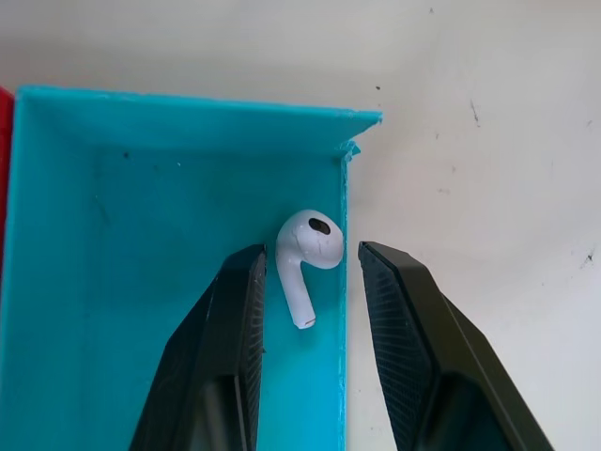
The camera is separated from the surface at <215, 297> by 0.071 m.
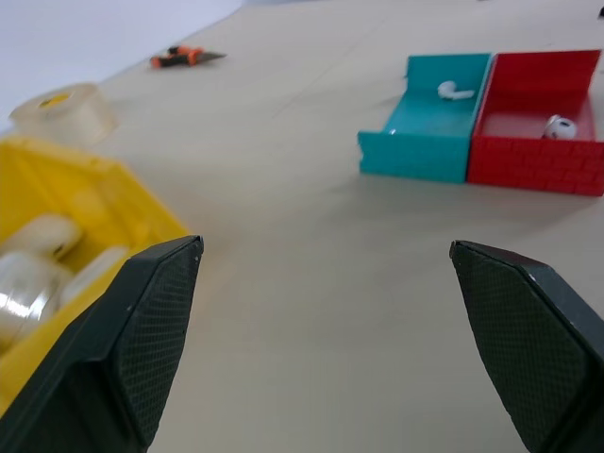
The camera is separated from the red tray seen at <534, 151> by 0.227 m.
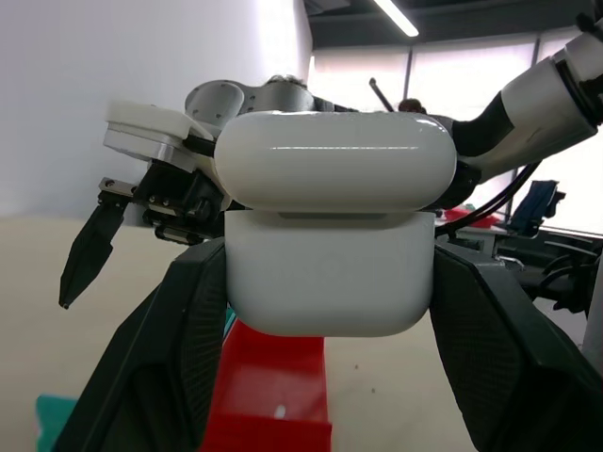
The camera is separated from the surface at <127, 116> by 0.180 m.
